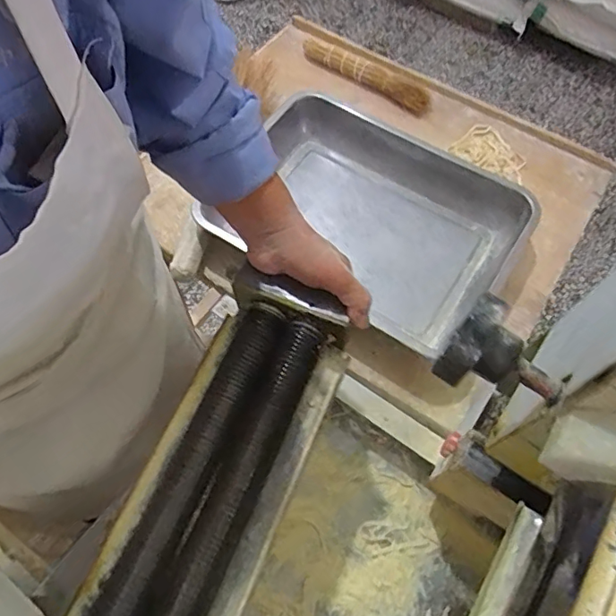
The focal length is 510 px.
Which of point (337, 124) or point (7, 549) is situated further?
point (337, 124)

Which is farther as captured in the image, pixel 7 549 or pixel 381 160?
pixel 381 160

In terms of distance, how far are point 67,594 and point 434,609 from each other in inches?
15.86

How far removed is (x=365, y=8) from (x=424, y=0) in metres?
0.220

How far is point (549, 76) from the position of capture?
5.866 feet

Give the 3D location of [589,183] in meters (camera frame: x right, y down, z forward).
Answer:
(0.434, -0.192, 0.796)

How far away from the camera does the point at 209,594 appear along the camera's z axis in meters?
0.381

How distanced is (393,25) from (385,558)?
1872 mm

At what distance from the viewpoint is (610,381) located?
0.255m

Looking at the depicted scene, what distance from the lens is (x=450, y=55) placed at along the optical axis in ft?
6.043

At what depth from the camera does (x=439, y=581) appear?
1.973ft

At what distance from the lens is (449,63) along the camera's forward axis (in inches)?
72.12

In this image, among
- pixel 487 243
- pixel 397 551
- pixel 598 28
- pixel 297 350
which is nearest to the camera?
pixel 297 350

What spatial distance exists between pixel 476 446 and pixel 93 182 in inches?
15.84

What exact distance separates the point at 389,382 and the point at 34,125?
496mm

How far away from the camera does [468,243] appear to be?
0.724 metres

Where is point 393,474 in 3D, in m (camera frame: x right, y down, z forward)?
(0.106, 0.208, 0.646)

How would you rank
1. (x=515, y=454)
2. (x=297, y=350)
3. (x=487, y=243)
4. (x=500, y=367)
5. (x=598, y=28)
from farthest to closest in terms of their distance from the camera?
(x=598, y=28)
(x=487, y=243)
(x=297, y=350)
(x=515, y=454)
(x=500, y=367)

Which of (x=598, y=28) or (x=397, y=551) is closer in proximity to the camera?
(x=397, y=551)

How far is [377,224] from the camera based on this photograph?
733mm

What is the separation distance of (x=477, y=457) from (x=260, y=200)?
308 millimetres

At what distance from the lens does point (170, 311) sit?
620 millimetres

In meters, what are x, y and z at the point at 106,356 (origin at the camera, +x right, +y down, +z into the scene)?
(-0.222, 0.054, 0.563)
